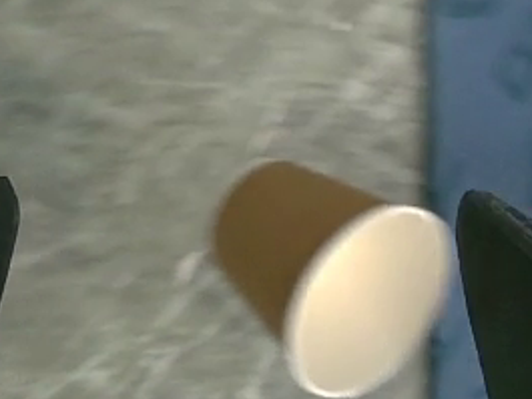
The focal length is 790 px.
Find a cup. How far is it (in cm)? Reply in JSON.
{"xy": [342, 269], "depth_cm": 30.6}
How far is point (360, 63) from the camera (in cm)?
40.8
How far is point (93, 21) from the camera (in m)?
0.317
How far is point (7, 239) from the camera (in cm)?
14.3
